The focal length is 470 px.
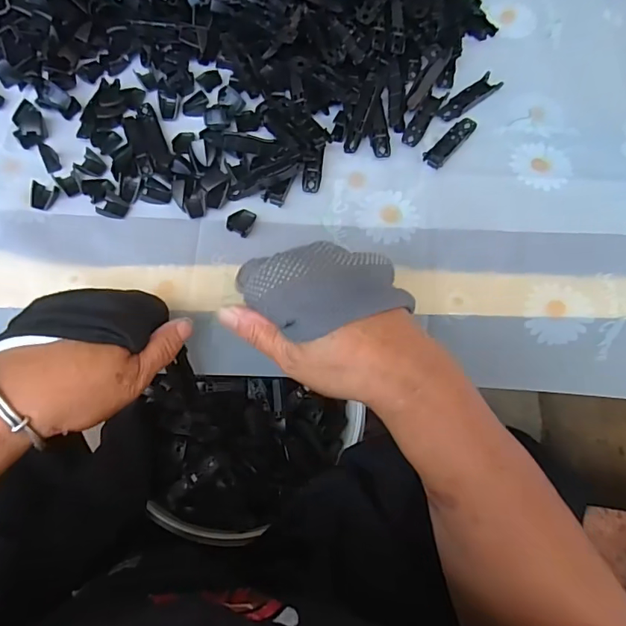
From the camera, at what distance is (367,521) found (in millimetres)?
385

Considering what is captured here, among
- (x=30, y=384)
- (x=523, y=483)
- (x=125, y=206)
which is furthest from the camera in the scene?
(x=125, y=206)

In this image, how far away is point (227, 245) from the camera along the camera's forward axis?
1.195ft

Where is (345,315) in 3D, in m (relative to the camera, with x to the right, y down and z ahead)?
(0.017, 0.002, 0.265)

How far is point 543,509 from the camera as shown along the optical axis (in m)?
0.28

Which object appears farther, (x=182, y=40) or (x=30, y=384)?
(x=182, y=40)

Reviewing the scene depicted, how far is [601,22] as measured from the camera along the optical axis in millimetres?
469

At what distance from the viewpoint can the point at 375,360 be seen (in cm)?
26.1

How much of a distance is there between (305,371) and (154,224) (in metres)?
0.19

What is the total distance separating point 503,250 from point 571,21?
262 millimetres

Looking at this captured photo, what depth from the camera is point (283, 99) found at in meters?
0.41

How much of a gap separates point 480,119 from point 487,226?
102mm

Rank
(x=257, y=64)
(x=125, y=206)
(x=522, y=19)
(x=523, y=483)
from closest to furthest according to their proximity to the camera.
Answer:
1. (x=523, y=483)
2. (x=125, y=206)
3. (x=257, y=64)
4. (x=522, y=19)

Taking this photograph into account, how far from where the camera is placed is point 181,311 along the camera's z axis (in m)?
0.35

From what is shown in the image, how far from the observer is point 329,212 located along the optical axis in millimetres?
382

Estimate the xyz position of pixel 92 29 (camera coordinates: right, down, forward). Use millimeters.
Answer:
(-206, -263, 417)

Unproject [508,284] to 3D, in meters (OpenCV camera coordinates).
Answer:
(0.144, -0.021, 0.365)

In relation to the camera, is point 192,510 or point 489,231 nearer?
point 489,231

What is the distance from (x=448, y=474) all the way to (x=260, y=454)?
0.959ft

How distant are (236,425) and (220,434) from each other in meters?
0.02

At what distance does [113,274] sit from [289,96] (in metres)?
0.22

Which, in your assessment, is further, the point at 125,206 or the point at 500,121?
the point at 500,121

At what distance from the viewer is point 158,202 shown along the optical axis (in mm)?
374
